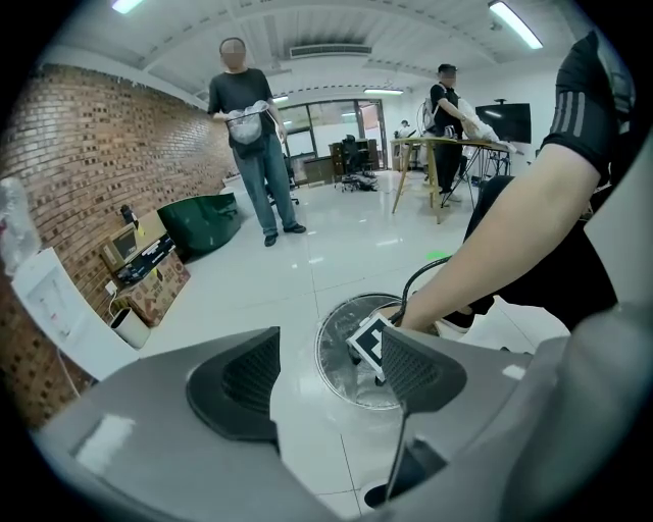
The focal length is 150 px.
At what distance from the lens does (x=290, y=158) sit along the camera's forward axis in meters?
4.223

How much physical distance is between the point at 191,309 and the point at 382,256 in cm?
133.7

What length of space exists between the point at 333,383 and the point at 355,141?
4.449 meters

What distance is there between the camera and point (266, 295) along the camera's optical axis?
84.3 cm

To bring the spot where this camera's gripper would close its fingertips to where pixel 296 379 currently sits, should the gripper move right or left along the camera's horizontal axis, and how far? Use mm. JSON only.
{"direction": "left", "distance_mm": 122}

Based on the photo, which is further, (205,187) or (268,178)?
(205,187)

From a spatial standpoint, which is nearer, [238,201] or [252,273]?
[252,273]

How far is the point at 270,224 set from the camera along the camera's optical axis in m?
1.358

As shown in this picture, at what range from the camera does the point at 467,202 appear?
1588 mm

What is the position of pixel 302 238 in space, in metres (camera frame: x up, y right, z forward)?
(0.167, -0.238, 1.384)

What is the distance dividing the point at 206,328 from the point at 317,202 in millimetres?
2209

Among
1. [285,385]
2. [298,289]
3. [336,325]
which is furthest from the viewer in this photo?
[298,289]

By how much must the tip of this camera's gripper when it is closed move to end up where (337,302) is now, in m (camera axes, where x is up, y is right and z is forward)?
(-0.170, 0.033, 0.616)

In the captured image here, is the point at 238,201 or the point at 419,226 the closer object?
the point at 419,226

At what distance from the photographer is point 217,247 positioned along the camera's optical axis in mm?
1565

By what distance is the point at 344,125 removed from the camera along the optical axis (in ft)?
13.038

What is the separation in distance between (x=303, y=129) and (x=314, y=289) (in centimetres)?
501.5

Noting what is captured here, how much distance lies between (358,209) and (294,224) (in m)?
0.801

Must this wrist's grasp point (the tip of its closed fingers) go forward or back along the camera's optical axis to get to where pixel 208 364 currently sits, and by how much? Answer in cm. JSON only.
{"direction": "back", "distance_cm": 6.8}

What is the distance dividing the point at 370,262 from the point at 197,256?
1.932 metres

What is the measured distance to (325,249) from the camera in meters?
1.150

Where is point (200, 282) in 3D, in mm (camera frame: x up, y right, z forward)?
(-222, -1063, 1055)

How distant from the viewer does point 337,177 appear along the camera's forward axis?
385.9 cm

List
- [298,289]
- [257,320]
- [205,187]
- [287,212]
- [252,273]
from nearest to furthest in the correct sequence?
[257,320] < [298,289] < [252,273] < [287,212] < [205,187]

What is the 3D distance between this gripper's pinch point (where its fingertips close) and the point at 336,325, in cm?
23.7

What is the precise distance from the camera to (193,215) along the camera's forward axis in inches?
48.02

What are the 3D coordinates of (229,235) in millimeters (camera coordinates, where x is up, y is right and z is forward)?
(262, -1221, 1692)
